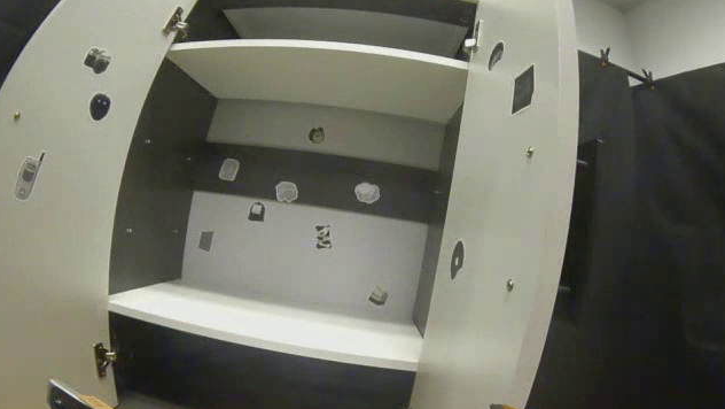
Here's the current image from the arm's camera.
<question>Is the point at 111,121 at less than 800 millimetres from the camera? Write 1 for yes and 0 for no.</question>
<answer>1</answer>
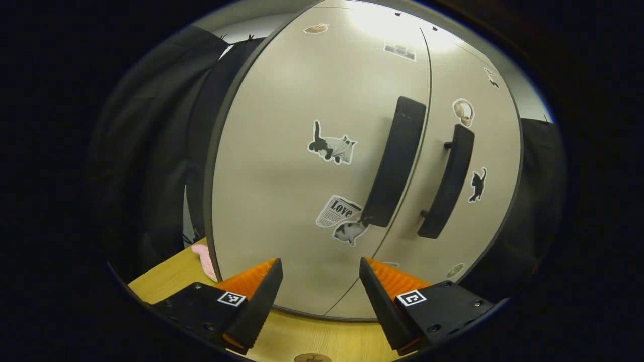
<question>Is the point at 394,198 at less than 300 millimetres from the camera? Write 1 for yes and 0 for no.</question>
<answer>1</answer>
